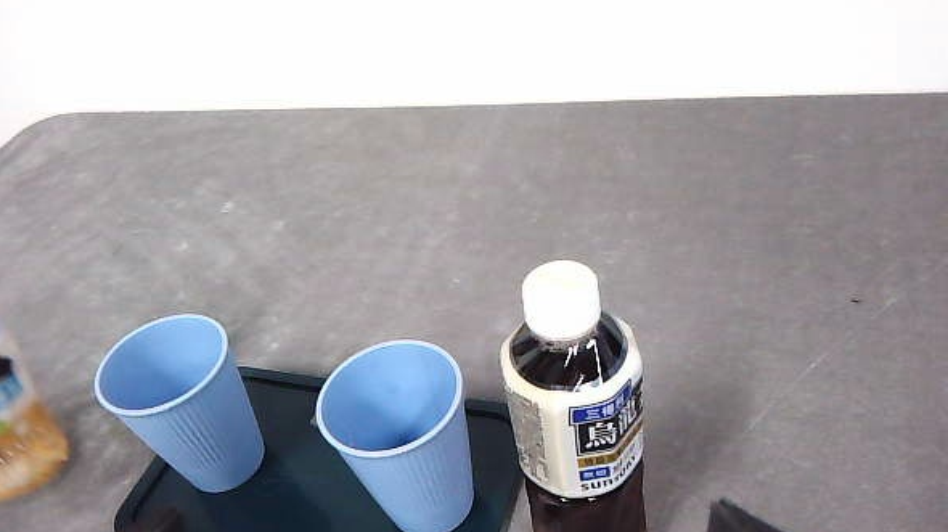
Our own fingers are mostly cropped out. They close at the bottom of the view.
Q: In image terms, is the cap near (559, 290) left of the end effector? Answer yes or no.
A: No
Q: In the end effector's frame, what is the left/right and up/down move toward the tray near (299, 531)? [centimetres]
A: The in-plane displacement from the gripper axis to the tray near (299, 531) amounts to 9.6 centimetres left and 20.7 centimetres down.
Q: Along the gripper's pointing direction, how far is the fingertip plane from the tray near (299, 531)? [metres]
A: Still 0.295 metres.
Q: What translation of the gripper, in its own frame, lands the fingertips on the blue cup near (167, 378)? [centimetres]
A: Move the gripper 18.9 centimetres left, 12.2 centimetres down and 34.9 centimetres forward.
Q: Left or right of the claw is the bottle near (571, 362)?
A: Right, as far as I can tell.
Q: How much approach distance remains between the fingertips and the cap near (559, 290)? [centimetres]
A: 17.5 centimetres more.
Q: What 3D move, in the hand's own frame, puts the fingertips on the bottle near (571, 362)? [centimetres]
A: Measured from the fingertips in the end effector's frame, the bottle near (571, 362) lies 5.1 centimetres right, 3.9 centimetres down and 17.2 centimetres forward.
